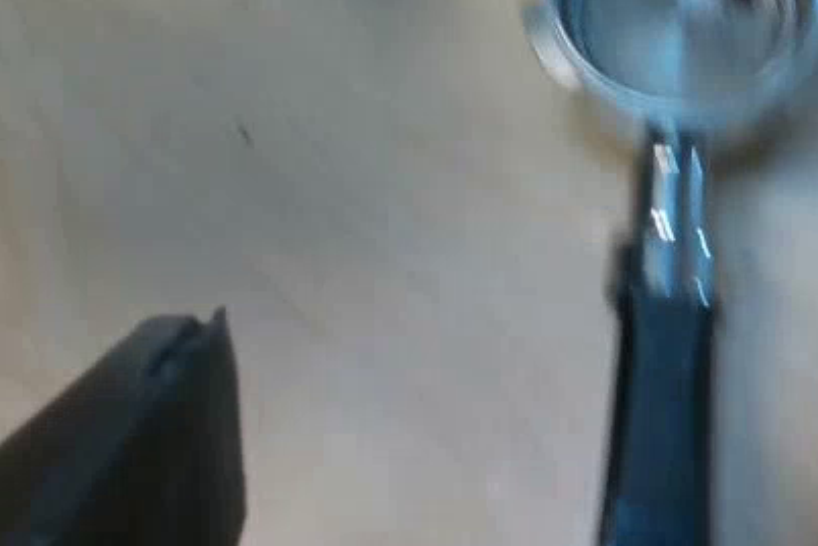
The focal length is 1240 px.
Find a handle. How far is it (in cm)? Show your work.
Location: (656, 481)
Edge pixels: (613, 413), (709, 415)
Size in pixels = sqrt((709 - 613)^2 + (415 - 413)^2) = 96 px
True size: about 2.0 cm
Depth = focal length * true size / size in pixels = 1240 * 2.0 / 96 = 25.8 cm
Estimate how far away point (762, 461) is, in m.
0.281
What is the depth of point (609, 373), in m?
0.290
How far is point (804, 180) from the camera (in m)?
0.305
